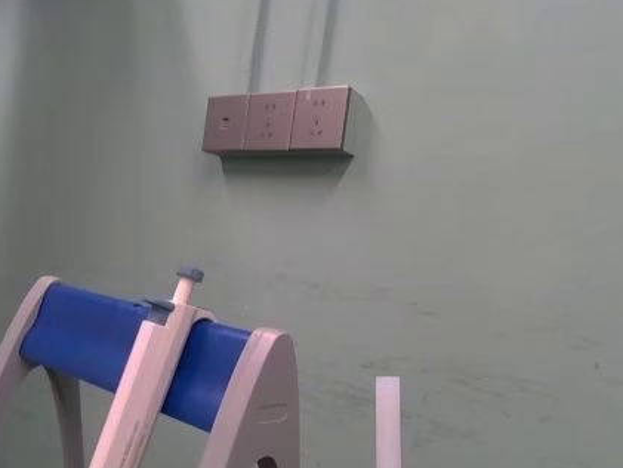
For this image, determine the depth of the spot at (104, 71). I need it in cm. 116.8 cm
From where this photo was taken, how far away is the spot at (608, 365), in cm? 57.8 cm
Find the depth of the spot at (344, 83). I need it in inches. 32.9 in
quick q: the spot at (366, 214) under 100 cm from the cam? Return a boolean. true
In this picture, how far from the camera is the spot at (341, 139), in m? 0.783 m
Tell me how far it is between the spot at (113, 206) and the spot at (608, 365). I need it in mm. 861 mm
